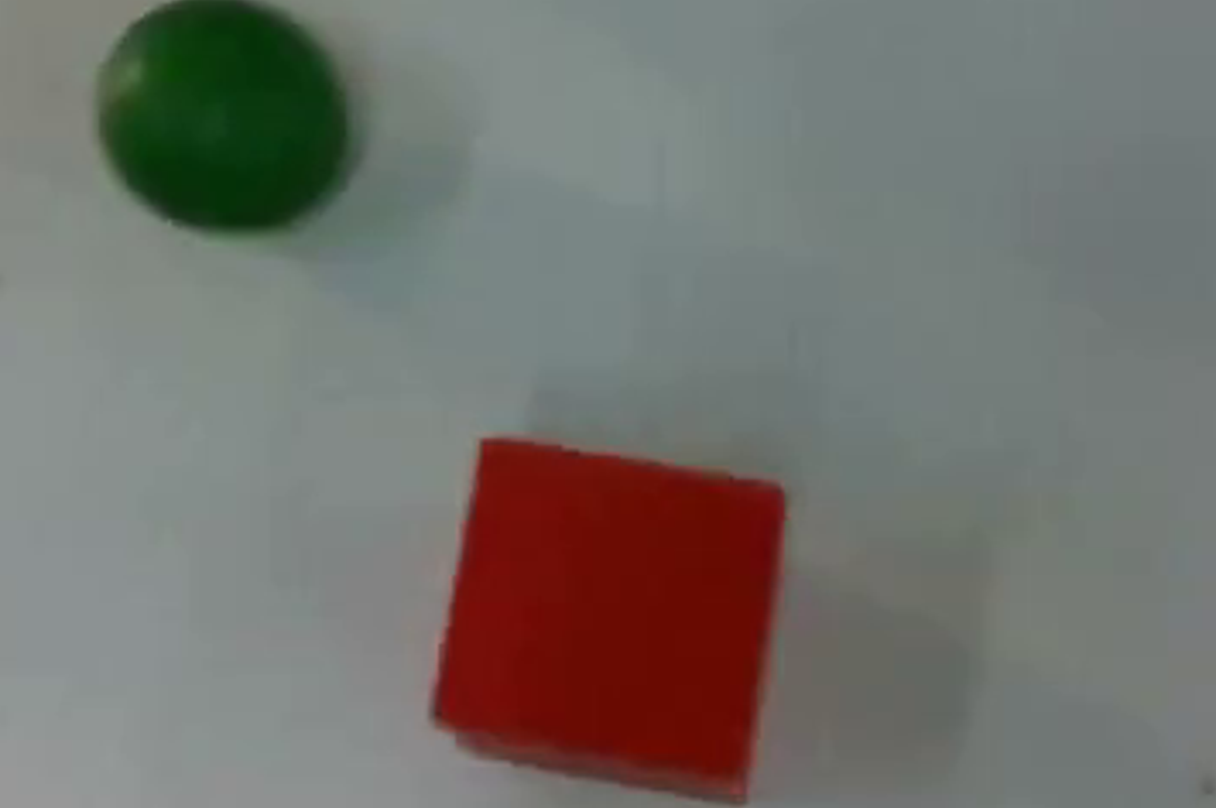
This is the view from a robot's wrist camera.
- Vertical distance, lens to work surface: 36.5 cm
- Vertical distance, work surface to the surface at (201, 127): 3.7 cm
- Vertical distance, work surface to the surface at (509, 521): 5.1 cm
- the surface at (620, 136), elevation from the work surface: 0.0 cm
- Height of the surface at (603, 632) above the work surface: 5.1 cm
